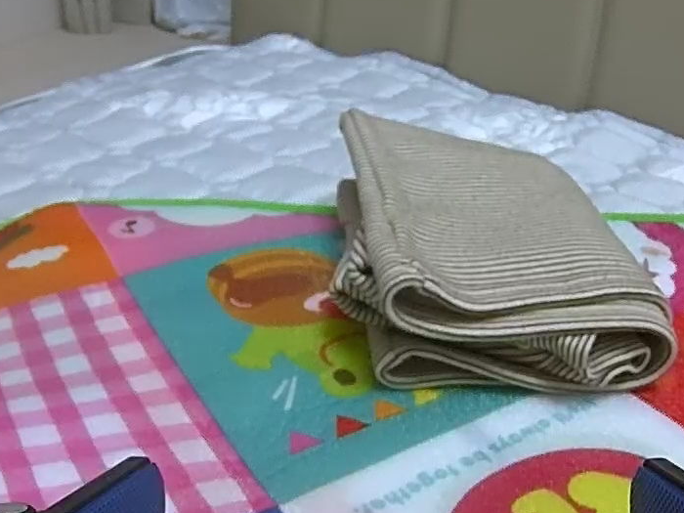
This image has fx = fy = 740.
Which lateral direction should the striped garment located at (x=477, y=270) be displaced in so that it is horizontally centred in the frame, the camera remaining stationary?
left
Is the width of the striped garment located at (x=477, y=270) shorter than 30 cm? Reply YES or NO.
YES
